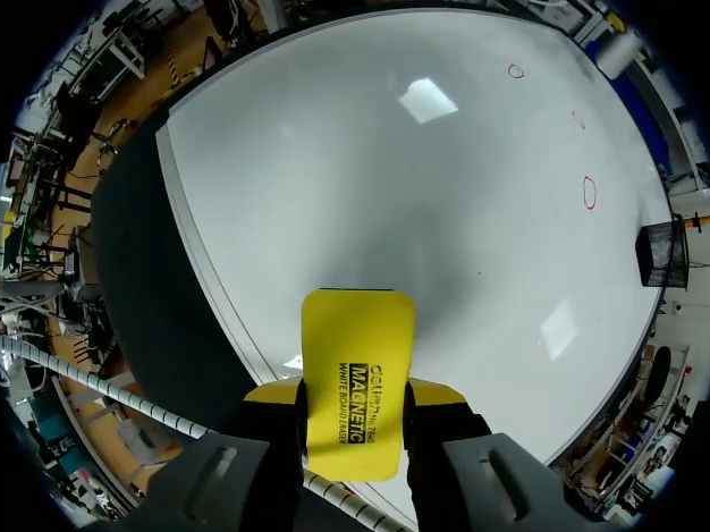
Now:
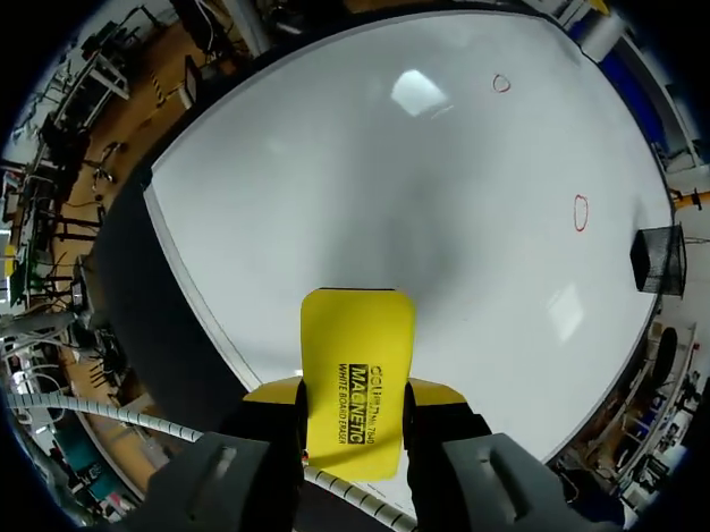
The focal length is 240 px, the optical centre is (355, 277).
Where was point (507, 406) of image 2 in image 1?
[523, 384]
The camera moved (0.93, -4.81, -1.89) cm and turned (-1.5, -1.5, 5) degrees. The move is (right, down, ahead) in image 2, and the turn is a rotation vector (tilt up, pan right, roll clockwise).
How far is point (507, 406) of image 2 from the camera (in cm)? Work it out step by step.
Match in image 1: (523, 384)
Lens distortion: too large to triangulate
Depth ≈ 16.8 cm
